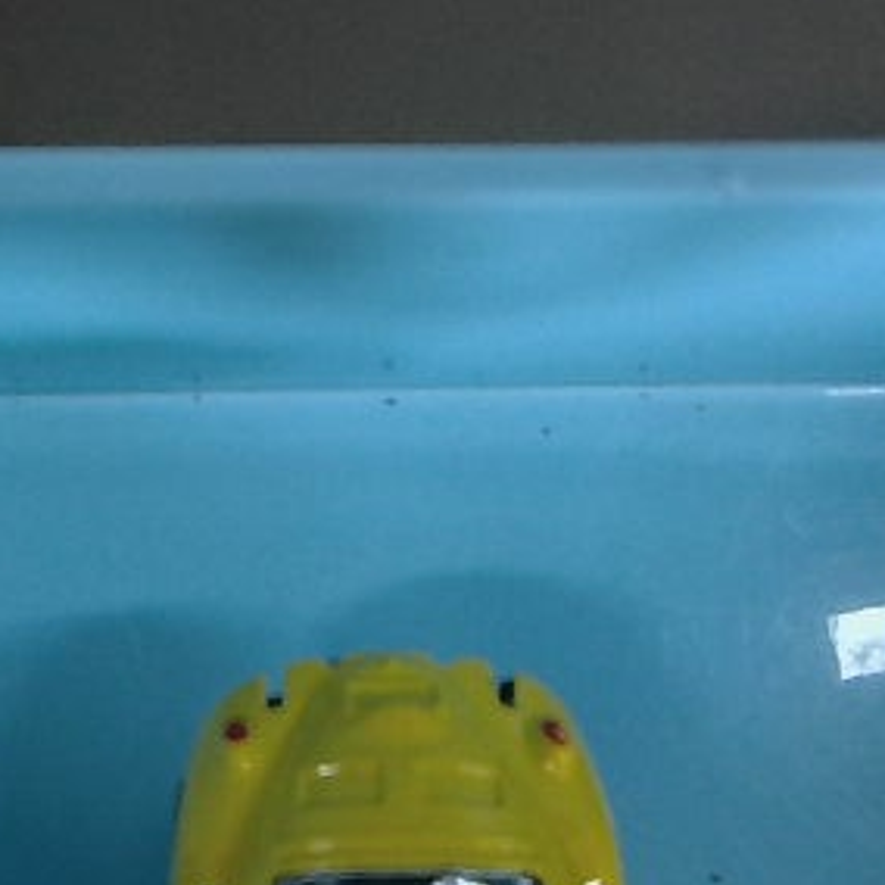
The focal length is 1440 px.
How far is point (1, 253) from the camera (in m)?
0.12
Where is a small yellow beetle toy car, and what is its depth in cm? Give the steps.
Location: (400, 883)
Endpoints: (176, 861), (618, 861)
Size in pixels = 618 - 176 = 442 px
True size ≈ 4.5 cm
Distance = focal length × true size / size in pixels = 1440 × 4.5 / 442 = 14.7 cm
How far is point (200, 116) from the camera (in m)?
0.21
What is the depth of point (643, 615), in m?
0.20
